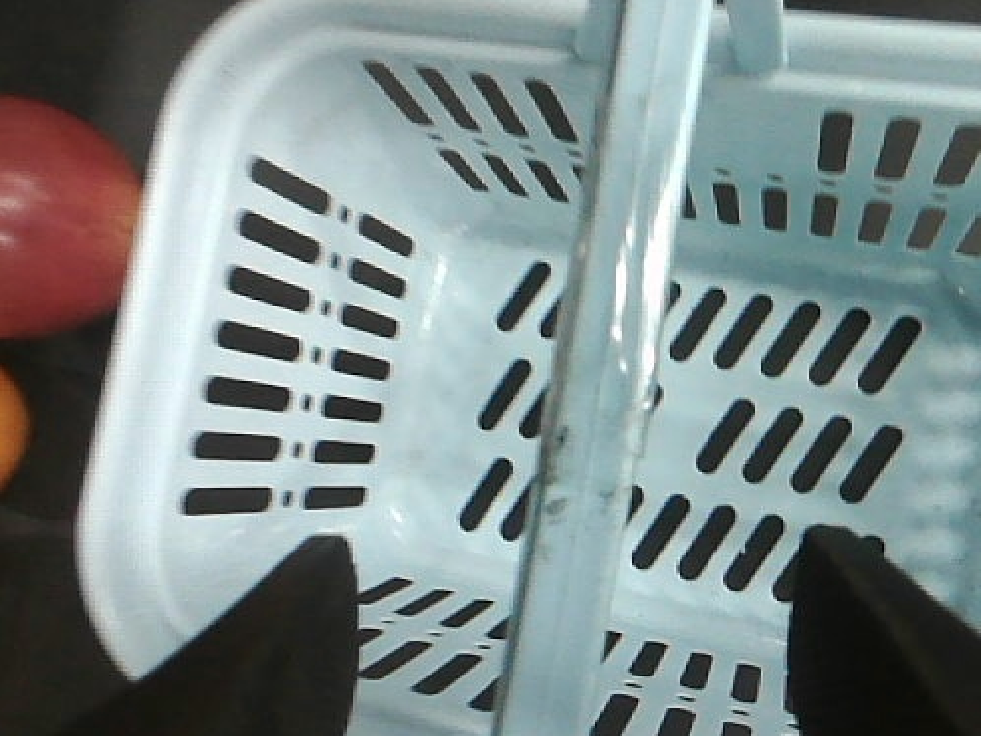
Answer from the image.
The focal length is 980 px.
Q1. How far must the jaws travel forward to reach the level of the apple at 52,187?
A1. 26.4 centimeters

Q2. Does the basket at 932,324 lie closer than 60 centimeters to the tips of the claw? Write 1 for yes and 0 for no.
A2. 1

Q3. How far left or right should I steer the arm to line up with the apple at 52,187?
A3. left by 18.7 centimeters

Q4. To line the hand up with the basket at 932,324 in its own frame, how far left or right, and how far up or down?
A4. right by 13.0 centimeters, down by 4.3 centimeters

